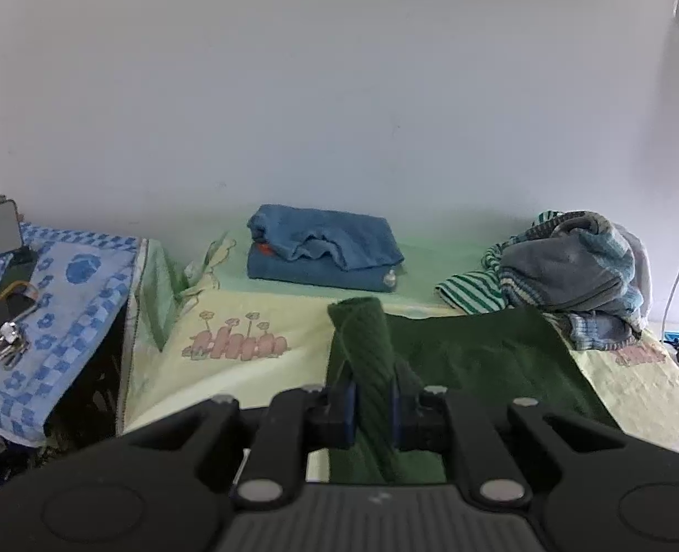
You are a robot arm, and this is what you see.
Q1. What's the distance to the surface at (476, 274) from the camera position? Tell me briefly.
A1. I'd say 66.3 cm.

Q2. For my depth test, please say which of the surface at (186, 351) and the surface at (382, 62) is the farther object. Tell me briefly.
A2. The surface at (382, 62), I'd say.

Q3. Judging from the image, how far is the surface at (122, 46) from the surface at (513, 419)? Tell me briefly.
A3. 82.2 cm or so.

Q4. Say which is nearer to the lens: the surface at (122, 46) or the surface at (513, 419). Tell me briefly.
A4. It looks like the surface at (513, 419) is nearer.

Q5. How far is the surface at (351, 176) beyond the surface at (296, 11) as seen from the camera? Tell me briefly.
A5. The surface at (351, 176) sits 15.3 cm further back.

